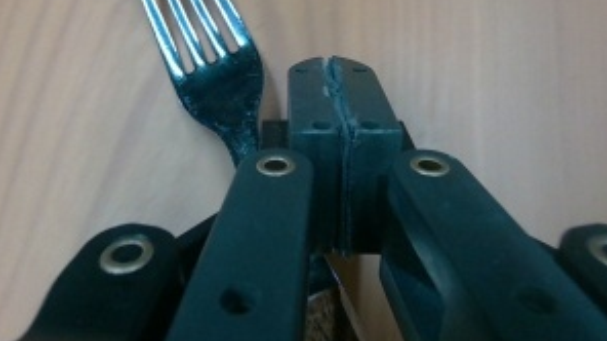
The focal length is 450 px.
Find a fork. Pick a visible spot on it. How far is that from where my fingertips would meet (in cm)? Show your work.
Where the fingertips would meet: at (337, 140), depth ≈ 11.2 cm
Fork: at (216, 72), depth ≈ 10.2 cm
Forward = object depth − fingertip depth = 10.2 − 11.2 = -1.0 cm
Right of the fingertips ≈ -2.9 cm
Down from the fingertips ≈ -1.6 cm
Distance = √(forward² + right² + down²) = √((-1.0)² + (-2.9)² + (-1.6)²) = 3.5 cm
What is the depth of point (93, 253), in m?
0.061
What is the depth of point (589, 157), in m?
0.100
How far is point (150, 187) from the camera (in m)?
0.109
